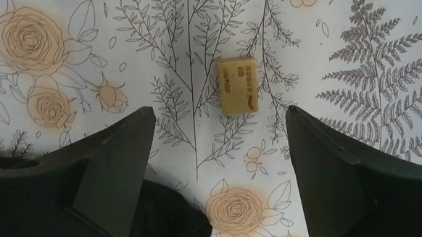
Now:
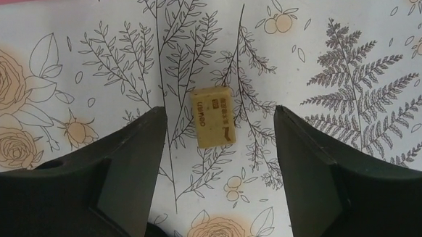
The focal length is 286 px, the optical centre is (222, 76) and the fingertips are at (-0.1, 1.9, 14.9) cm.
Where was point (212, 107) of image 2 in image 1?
[237, 74]
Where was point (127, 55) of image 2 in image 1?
[158, 22]
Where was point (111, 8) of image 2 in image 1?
out of view
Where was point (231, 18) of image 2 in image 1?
out of view
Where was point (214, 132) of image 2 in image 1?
[238, 100]
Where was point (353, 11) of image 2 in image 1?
out of view
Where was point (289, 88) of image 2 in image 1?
[312, 62]
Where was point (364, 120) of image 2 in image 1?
[385, 98]
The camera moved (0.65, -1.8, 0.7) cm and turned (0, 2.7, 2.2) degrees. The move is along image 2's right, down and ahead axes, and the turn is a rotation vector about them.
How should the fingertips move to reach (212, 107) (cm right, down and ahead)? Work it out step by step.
In image 1: (237, 74)
Lens distortion: small
Corrected for the turn = (237, 74) rotated by (0, -2.7, -2.2) degrees = (223, 74)
Shift in y = 74 - 107 = -33 px
Pixels from centre = 74 - 76 = -2 px
Depth = (focal length * move down - pixels from centre * move ahead) / shift = (286 * (-1.8) - (-2) * 0.7) / (-33) = (-514.8 - (-1.4)) / (-33) = -513.4 / (-33) = 15.6 cm
Right of the camera = (x - centre x) * depth / focal length = (212 - 222) * 15.6 / 286 = -0.5 cm
Down from the camera = (y - centre y) * depth / focal length = (107 - 76) * 15.6 / 286 = 1.7 cm
From the fingertips = (right, down, depth) - fingertips = (-0.5, 1.7, 15.6) - (-0.1, 1.9, 14.9) = (-0.4, -0.2, 0.7) cm
Would the fingertips close on that exact spot? maybe
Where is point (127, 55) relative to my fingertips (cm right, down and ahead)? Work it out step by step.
In image 1: (158, 22)
Lens distortion: small
Corrected for the turn = (158, 22) rotated by (0, -2.7, -2.2) degrees = (142, 24)
Shift in y = 24 - 55 = -31 px
Pixels from centre = 24 - 76 = -52 px
Depth = (focal length * move down - pixels from centre * move ahead) / shift = (286 * (-1.8) - (-52) * 0.7) / (-31) = (-514.8 - (-36.4)) / (-31) = -478.4 / (-31) = 15.4 cm
Right of the camera = (x - centre x) * depth / focal length = (127 - 222) * 15.4 / 286 = -5.1 cm
Down from the camera = (y - centre y) * depth / focal length = (55 - 76) * 15.4 / 286 = -1.1 cm
From the fingertips = (right, down, depth) - fingertips = (-5.1, -1.1, 15.4) - (-0.1, 1.9, 14.9) = (-5.0, -3.0, 0.5) cm
Would the fingertips close on that exact spot? no
